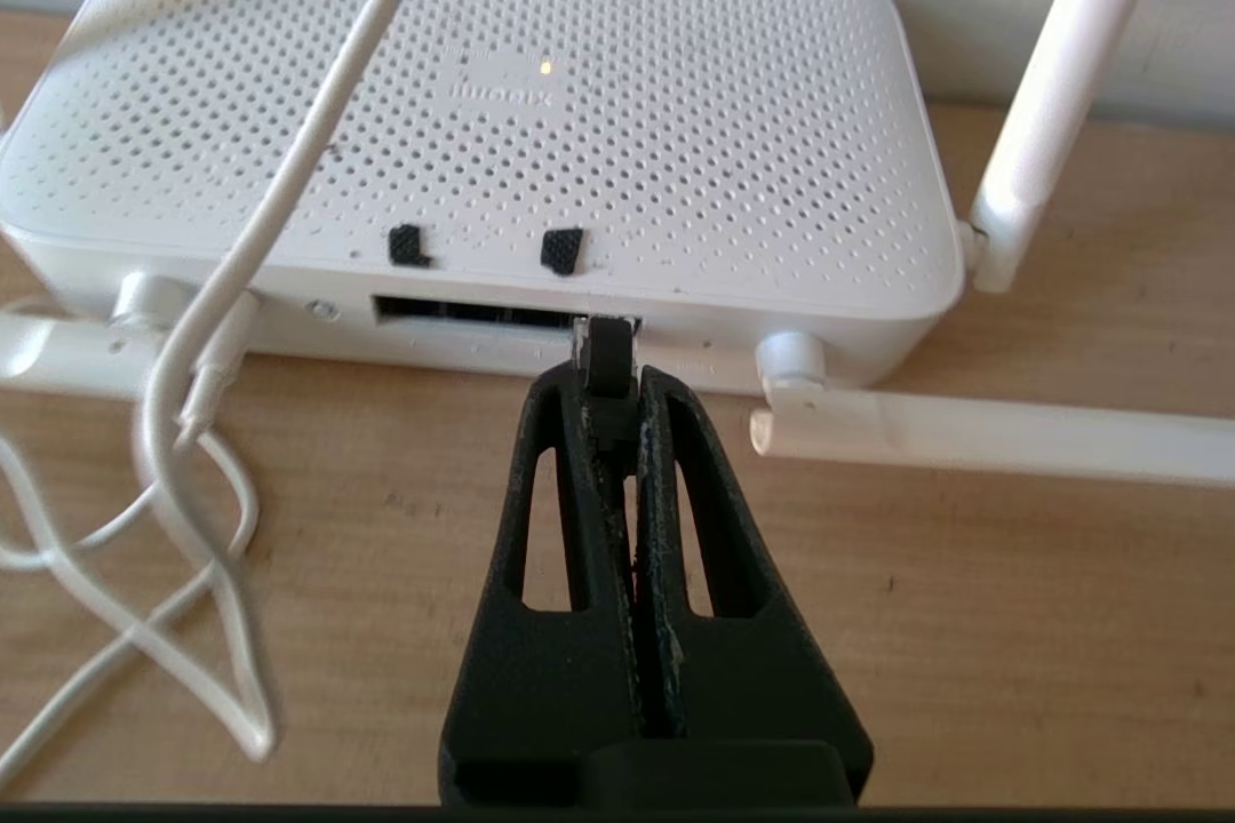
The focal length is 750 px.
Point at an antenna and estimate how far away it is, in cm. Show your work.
Pixel: (1025, 198)
Opposite edges: (1004, 122), (1069, 150)
Apparent size = √((1069 - 1004)² + (150 - 122)²) = 71 px
Physical size ≈ 1.6 cm
Depth = focal length · physical size / apparent size = 750 · 1.6 / 71 = 16.9 cm
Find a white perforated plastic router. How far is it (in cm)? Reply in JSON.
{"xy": [699, 129], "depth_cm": 19.0}
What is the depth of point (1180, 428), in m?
0.178
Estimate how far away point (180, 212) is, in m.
0.171
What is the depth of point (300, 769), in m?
0.154
